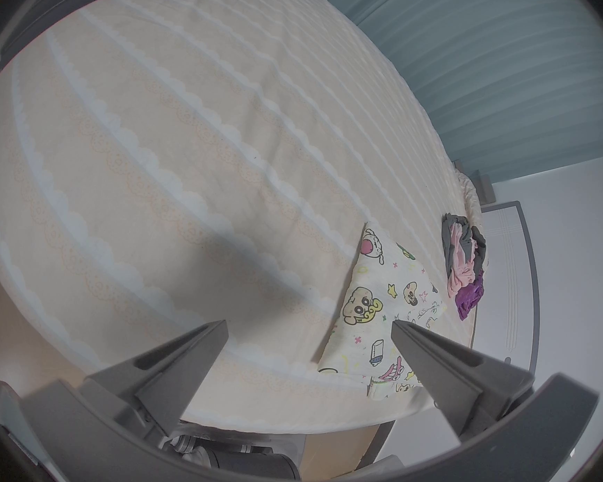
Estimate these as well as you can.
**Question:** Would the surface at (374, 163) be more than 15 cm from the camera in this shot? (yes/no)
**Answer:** Yes

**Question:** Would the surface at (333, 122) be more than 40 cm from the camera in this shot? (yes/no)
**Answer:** No

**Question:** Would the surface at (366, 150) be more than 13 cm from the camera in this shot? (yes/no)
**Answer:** Yes

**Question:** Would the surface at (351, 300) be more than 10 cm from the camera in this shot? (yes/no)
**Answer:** Yes

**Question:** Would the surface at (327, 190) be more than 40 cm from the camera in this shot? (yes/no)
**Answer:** No

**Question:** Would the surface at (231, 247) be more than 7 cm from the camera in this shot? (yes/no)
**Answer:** Yes

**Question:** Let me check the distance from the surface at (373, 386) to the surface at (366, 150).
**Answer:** 39.6 cm

